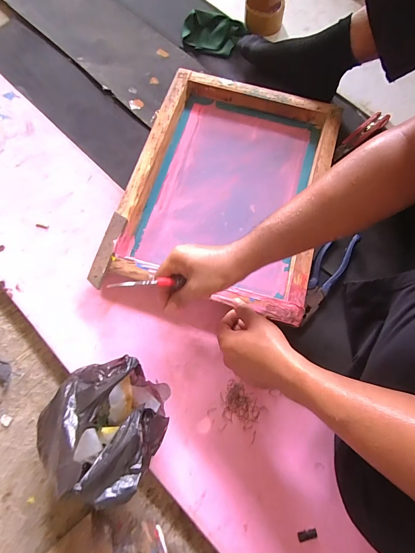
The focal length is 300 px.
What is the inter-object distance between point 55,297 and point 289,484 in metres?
0.470

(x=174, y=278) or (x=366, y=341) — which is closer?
(x=174, y=278)

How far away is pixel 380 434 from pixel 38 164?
704mm

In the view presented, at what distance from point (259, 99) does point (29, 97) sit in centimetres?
49.6

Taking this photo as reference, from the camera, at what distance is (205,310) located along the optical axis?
513 millimetres

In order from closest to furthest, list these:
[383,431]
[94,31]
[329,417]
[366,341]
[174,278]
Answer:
1. [383,431]
2. [329,417]
3. [174,278]
4. [366,341]
5. [94,31]

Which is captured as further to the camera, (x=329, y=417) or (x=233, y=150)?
(x=233, y=150)

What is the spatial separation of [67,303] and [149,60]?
55.0cm

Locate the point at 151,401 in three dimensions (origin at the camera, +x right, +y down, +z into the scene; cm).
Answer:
(-7.8, 17.8, 45.5)

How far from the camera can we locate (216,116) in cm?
59.5

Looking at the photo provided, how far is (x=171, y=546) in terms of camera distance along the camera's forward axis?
1.488ft

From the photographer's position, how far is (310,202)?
342 mm

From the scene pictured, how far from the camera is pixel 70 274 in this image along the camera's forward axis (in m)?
0.537

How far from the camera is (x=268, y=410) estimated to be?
0.473 metres

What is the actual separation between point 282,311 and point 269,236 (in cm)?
16.2

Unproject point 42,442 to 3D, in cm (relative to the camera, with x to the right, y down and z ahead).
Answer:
(-20.9, 21.0, 41.7)

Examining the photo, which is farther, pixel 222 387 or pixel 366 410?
pixel 222 387

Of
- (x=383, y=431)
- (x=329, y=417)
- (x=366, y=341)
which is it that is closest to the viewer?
(x=383, y=431)

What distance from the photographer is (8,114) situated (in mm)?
634

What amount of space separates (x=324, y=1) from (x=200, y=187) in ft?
1.962

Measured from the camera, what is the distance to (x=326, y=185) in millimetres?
338

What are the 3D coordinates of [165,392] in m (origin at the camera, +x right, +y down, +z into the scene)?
(-0.058, 0.167, 0.457)

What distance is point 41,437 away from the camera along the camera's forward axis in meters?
0.425
